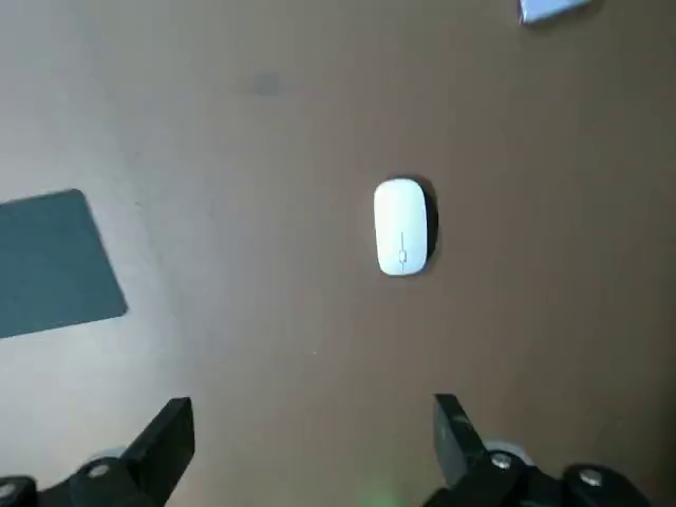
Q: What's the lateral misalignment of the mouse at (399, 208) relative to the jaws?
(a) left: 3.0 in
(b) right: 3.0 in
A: b
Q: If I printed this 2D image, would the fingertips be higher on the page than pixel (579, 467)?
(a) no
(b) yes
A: b
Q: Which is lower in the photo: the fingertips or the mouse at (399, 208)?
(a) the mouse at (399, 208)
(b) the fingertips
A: b
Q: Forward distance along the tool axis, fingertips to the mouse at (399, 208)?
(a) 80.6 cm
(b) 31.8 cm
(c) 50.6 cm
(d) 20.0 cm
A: b
